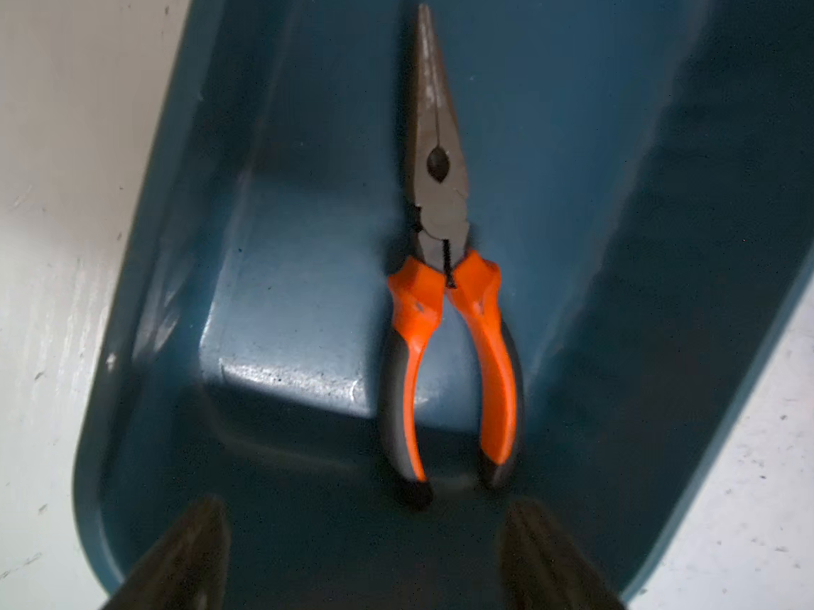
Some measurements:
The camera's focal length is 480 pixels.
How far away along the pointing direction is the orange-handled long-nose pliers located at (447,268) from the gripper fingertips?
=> approx. 7.9 cm
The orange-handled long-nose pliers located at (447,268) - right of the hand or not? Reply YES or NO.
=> YES
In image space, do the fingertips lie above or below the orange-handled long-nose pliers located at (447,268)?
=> below
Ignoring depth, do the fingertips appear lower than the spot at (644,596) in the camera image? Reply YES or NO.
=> NO
